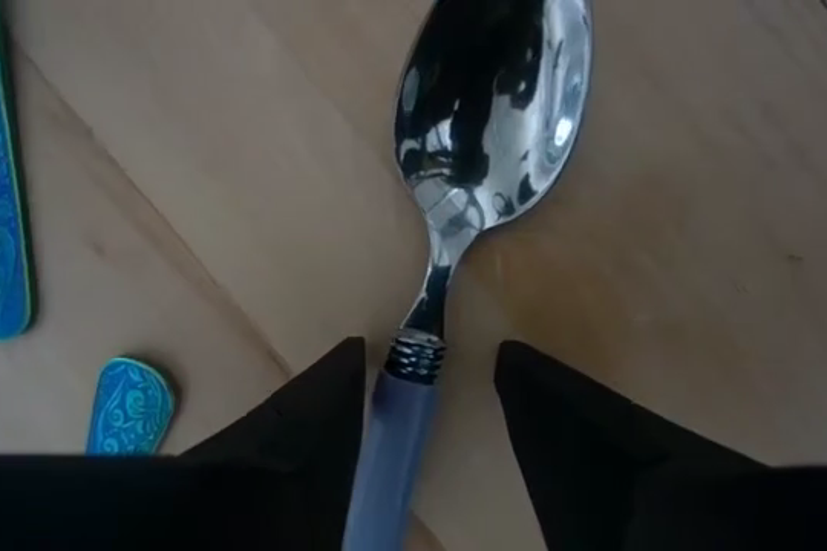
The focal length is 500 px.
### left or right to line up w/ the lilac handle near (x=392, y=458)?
Left, as far as I can tell.

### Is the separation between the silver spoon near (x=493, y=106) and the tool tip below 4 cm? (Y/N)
N.

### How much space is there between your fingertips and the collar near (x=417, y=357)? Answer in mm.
I estimate 9 mm.

